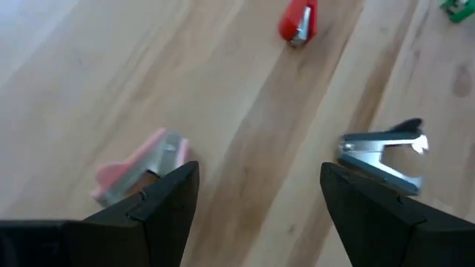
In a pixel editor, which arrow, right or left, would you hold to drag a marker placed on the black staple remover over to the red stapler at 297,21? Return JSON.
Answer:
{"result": "left"}
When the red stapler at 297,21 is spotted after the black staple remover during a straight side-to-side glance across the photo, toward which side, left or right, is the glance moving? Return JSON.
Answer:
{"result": "left"}
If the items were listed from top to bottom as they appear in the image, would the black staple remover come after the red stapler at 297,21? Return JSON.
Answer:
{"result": "yes"}
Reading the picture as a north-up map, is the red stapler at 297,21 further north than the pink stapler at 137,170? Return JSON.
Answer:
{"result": "yes"}
